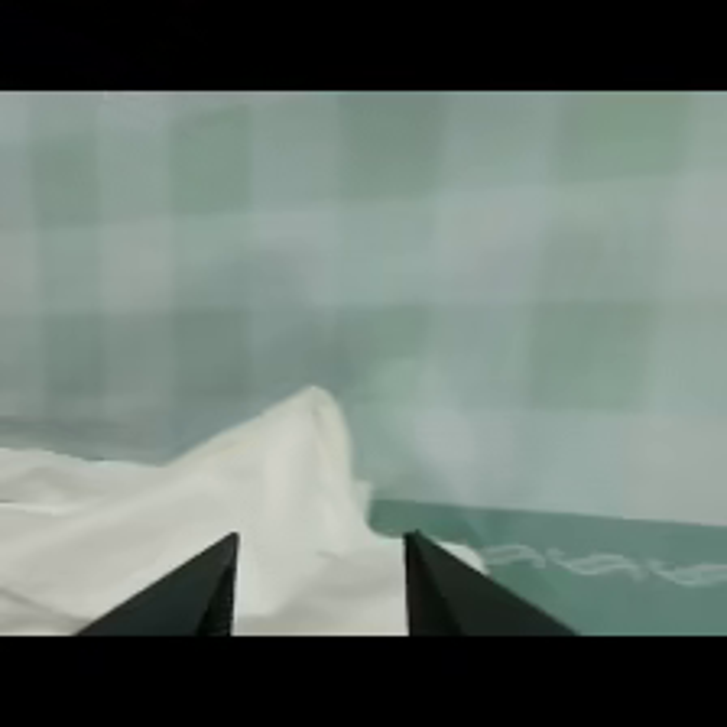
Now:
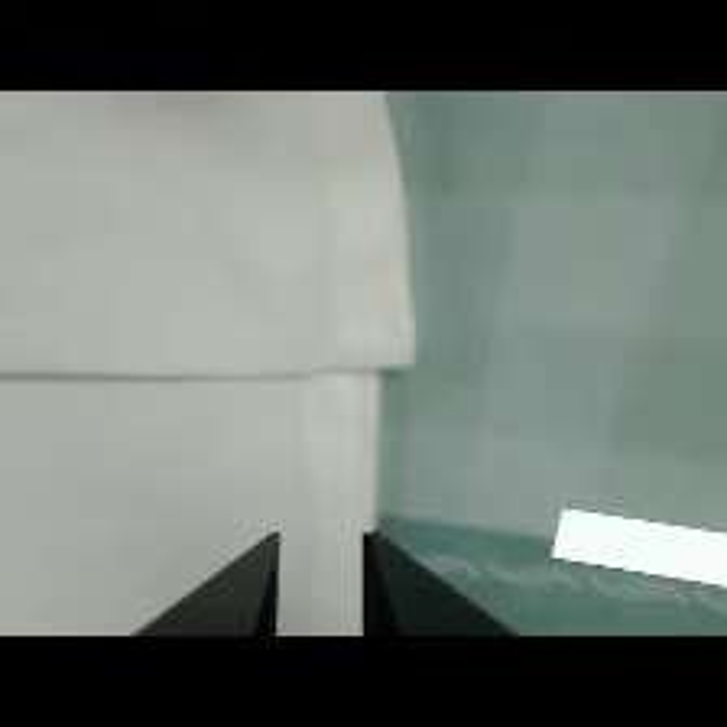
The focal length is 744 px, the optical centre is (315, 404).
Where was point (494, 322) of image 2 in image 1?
[661, 286]
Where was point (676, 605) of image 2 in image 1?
out of view
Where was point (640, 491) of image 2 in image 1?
out of view
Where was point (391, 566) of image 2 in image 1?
on the gripper
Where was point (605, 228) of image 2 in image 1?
out of view
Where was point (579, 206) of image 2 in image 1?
out of view
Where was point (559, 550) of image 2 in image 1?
out of view
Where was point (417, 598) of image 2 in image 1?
on the gripper
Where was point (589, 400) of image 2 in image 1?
out of view
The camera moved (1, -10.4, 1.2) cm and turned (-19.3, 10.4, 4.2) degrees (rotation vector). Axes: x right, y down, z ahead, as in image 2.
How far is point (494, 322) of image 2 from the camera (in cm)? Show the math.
Same point in image 1: (661, 286)
Lens distortion: small
Corrected for the turn = (661, 286) rotated by (19.3, -10.4, -4.2) degrees = (519, -1)
Parallax in y = -1 - 322 = -323 px
Pixels from centre = -1 - 404 = -405 px
Depth = (focal length × move down - pixels from centre × move ahead) / parallax = (744 × (-10.4) - (-405) × 1.2) / (-323) = (-7737.6 - (-486)) / (-323) = -7251.6 / (-323) = 22.5 cm
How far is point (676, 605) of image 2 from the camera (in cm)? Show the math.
Same point in image 1: out of view, so can't triangulate
Depth by eye ≈ 27.1 cm
